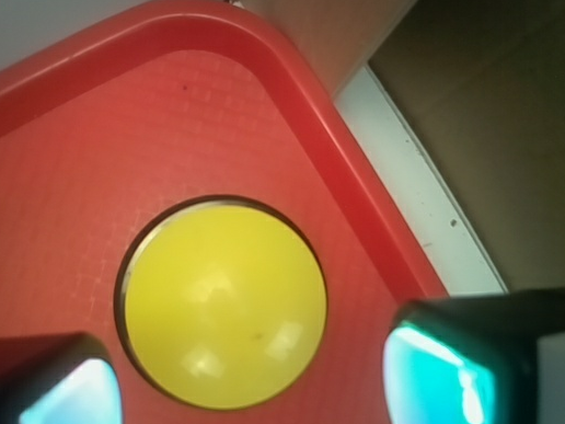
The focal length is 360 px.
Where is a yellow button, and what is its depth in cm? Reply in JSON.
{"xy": [222, 313], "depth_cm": 12.1}
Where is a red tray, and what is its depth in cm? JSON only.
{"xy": [179, 100], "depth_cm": 16.6}
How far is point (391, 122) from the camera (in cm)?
18.3
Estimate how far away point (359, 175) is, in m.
0.15
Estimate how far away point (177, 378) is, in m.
0.12
